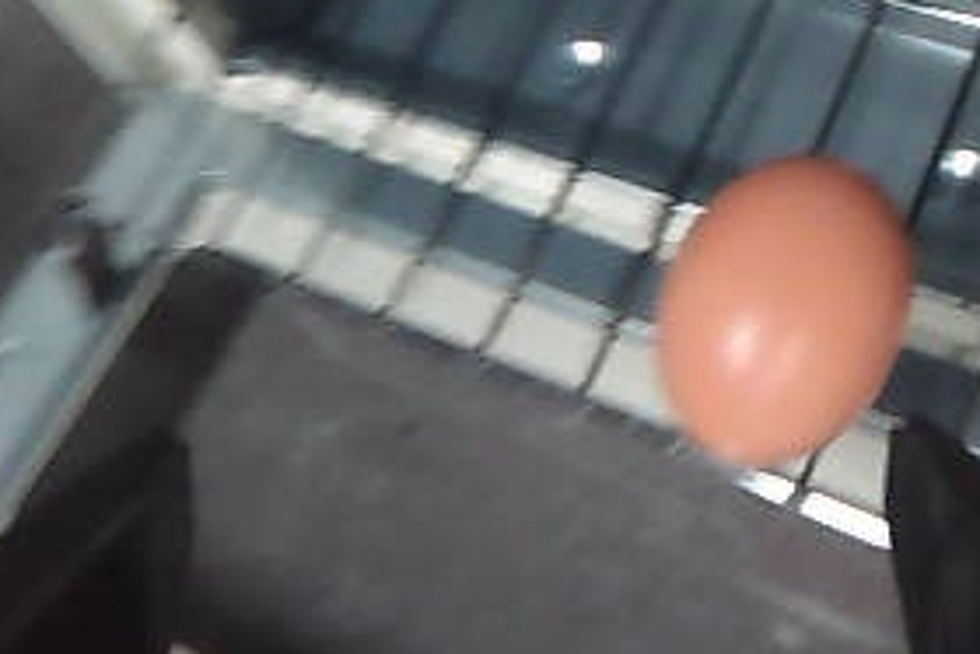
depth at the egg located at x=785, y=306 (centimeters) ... 28
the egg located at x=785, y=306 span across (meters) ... 0.04
